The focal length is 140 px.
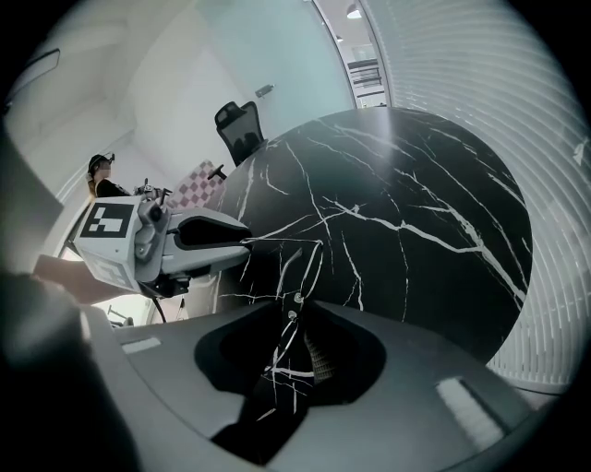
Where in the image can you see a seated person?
[101, 175]

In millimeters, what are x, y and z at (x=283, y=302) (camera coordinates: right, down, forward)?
(-14, 83, 151)

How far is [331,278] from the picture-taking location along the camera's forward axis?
0.145 meters

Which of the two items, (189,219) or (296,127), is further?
(296,127)

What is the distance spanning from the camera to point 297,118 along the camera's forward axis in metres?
1.349

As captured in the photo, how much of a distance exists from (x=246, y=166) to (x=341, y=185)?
447 mm

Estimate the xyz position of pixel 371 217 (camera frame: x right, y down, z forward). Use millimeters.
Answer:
(96, -19, 164)

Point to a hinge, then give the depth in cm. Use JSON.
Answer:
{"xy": [294, 300], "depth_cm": 14.9}

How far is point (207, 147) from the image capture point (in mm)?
1625

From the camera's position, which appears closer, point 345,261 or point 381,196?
point 345,261

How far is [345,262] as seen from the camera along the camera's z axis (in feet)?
0.486

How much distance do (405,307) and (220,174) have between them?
169.0 cm

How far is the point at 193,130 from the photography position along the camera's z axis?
1388mm

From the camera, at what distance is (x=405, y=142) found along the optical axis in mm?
214

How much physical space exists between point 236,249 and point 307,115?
179.5 cm

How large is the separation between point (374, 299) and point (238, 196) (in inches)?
15.03

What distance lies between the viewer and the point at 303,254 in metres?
0.177

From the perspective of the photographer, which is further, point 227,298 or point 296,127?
point 296,127

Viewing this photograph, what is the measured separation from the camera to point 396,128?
0.253 meters
